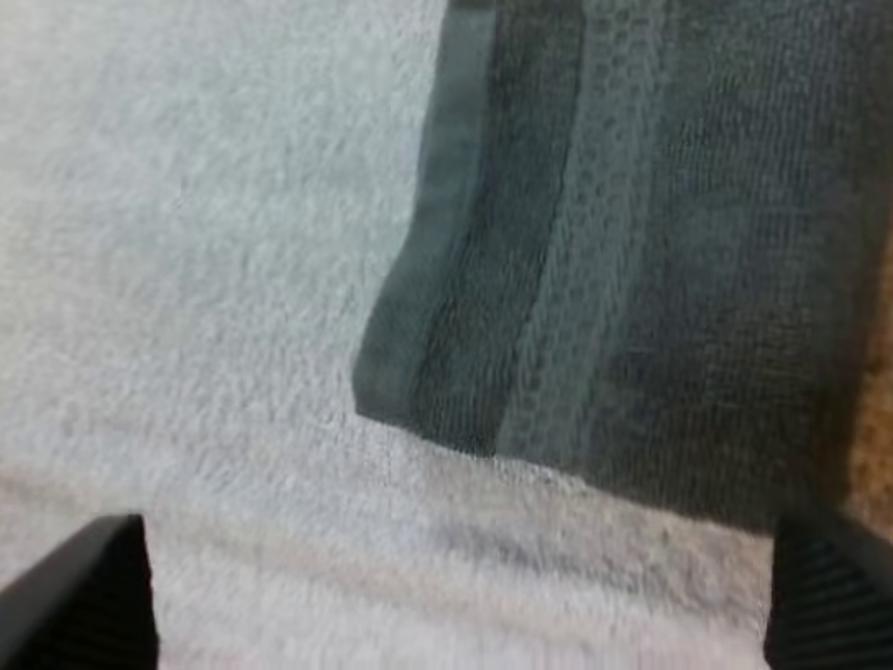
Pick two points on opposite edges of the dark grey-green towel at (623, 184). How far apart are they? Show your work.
Real span ≈ 13.5 cm
Edges: (422, 133), (881, 250)
Apparent span = √((881 − 422)² + (250 − 133)²) = 474 px
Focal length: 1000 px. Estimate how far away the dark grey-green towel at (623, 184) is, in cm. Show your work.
Depth = focal length × real span / apparent span = 1000 × 13.5 / 474 = 28.5 cm
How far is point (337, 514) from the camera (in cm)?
32.3
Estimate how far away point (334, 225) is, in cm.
33.1
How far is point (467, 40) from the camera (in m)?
0.31
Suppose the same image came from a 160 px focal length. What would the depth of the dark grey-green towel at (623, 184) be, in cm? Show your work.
Depth = focal length × real span / apparent span = 160 × 13.5 / 474 = 4.6 cm
